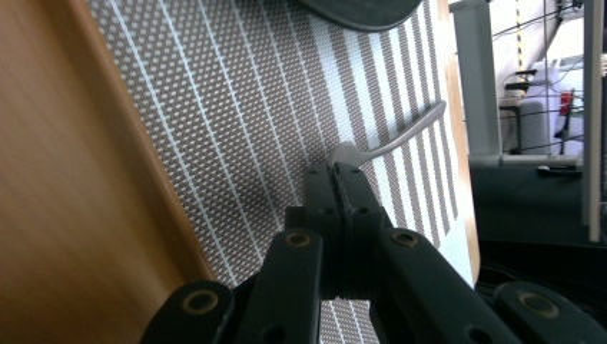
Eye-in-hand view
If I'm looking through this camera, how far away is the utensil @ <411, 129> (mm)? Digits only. 203
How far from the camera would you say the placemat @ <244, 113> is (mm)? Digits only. 112
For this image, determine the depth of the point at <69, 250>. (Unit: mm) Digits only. 70
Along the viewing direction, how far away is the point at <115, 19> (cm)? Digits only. 8
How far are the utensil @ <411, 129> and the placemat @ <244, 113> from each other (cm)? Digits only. 13
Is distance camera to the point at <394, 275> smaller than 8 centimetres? Yes
